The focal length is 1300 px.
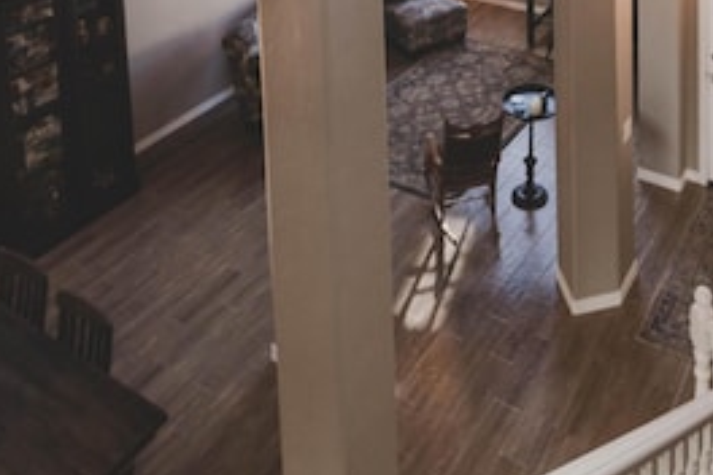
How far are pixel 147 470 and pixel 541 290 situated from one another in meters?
2.64

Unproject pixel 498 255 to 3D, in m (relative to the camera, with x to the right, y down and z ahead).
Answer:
(0.89, 0.11, 8.16)

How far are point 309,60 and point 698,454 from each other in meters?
1.80

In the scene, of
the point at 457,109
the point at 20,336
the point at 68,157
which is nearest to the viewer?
the point at 20,336

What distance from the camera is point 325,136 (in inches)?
164

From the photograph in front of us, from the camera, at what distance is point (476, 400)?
22.0 ft

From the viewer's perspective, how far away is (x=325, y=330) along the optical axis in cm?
438

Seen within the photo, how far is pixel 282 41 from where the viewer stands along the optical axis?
13.8ft

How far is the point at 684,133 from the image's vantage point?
29.1ft

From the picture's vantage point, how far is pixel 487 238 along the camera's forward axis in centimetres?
837

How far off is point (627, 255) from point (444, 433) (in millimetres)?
1958

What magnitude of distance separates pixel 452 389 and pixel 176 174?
3.46 m

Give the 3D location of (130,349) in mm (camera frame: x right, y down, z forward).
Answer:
(-1237, 617, 7347)

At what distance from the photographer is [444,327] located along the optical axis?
24.2 feet

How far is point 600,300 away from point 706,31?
2.24 metres

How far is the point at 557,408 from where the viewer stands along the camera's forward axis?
21.7 feet

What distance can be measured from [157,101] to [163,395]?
3556 mm

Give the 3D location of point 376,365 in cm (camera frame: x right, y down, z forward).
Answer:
(7, 45, 457)

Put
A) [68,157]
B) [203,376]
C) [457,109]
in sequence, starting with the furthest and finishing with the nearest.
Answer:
[457,109]
[68,157]
[203,376]

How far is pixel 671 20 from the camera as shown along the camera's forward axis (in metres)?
8.62

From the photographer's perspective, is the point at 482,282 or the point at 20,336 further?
the point at 482,282

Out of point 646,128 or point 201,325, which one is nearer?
point 201,325

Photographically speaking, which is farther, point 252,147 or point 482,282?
point 252,147
